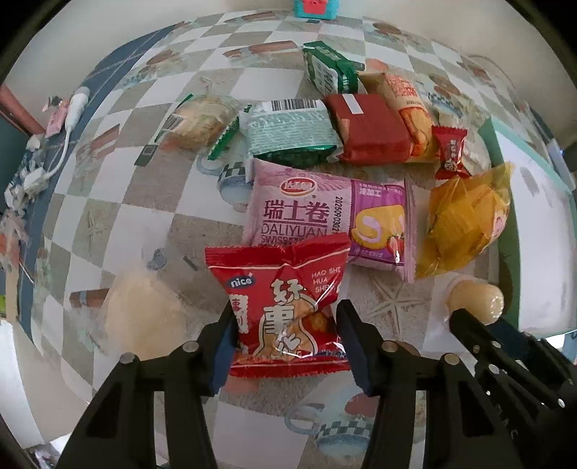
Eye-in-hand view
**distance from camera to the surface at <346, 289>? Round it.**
approximately 0.14 meters

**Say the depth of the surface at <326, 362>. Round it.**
approximately 0.10 meters

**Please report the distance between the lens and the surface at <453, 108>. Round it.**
approximately 0.17 meters

